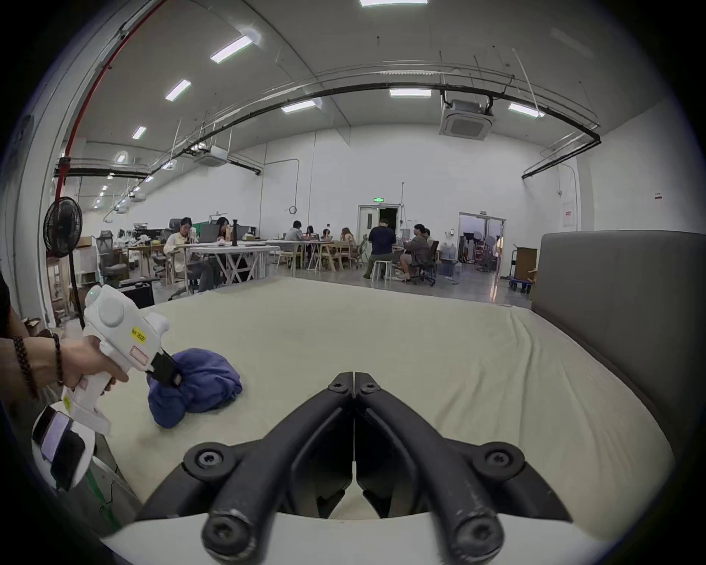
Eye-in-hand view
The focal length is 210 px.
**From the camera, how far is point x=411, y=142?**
6156 millimetres

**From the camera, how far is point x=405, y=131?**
6111 millimetres

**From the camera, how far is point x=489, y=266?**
6555 millimetres

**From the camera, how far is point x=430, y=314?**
971 millimetres

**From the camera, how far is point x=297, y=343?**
627 millimetres

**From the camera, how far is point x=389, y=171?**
6601 millimetres

